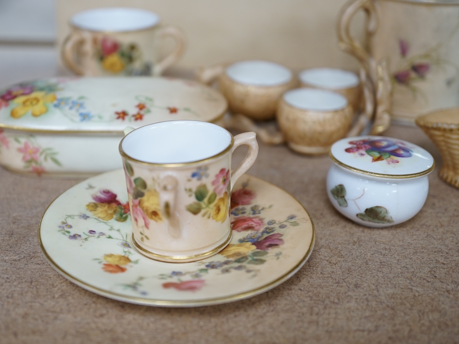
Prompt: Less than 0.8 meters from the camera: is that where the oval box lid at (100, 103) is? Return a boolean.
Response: true

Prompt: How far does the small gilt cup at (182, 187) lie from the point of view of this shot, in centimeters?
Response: approx. 29.5 centimeters

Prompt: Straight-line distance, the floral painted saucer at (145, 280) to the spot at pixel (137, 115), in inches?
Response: approx. 4.1 inches

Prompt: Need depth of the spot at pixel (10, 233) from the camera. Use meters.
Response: approx. 0.347 meters

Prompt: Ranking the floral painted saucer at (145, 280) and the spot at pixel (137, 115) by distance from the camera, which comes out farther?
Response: the spot at pixel (137, 115)

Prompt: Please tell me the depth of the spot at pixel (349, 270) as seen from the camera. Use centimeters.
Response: approx. 32.0 centimeters

